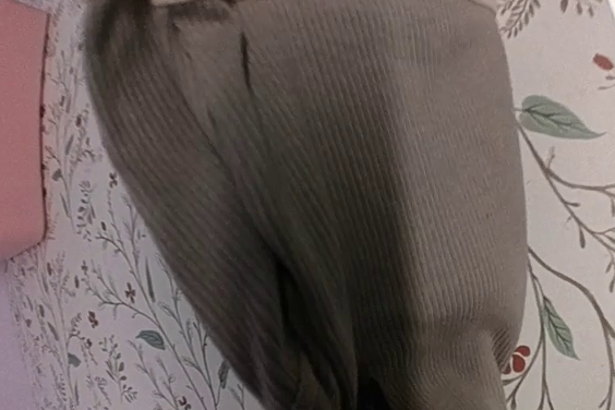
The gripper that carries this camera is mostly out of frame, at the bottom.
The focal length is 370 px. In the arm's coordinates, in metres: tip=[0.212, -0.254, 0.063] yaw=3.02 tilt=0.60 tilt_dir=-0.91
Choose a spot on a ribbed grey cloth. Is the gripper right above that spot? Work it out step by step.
Ribbed grey cloth: at (314, 146)
Where the gripper would land: (397, 322)
Offset right in the image ≈ -0.006 m
Offset up in the image ≈ 0.067 m
Image right, in the arm's axes = (cos(yaw), sin(yaw)) = (cos(3.02), sin(3.02)) = (-0.993, 0.121)
Image up, in the arm's axes = (-sin(yaw), cos(yaw)) = (-0.121, -0.993)
Move = offset right × image right + offset up × image up = -0.006 × (-0.993, 0.121) + 0.067 × (-0.121, -0.993) = (-0.002, -0.067) m
New position = tip + move = (0.212, -0.254) + (-0.002, -0.067) = (0.210, -0.321) m
Length of the move = √((-0.002)² + (-0.067)²) = 0.067 m
Lined up (within 0.02 m)? 0.067 ≥ 0.02, so no
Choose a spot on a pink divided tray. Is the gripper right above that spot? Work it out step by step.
Pink divided tray: at (15, 168)
Where the gripper would land: (397, 322)
Offset right in the image ≈ -0.365 m
Offset up in the image ≈ 0.082 m
Image right, in the arm's axes = (cos(yaw), sin(yaw)) = (cos(3.02), sin(3.02)) = (-0.993, 0.121)
Image up, in the arm's axes = (-sin(yaw), cos(yaw)) = (-0.121, -0.993)
Move = offset right × image right + offset up × image up = -0.365 × (-0.993, 0.121) + 0.082 × (-0.121, -0.993) = (0.353, -0.126) m
New position = tip + move = (0.212, -0.254) + (0.353, -0.126) = (0.565, -0.380) m
Length of the move = √(0.353² + (-0.126)²) = 0.375 m
Lined up (within 0.02 m)? 0.375 ≥ 0.02, so no
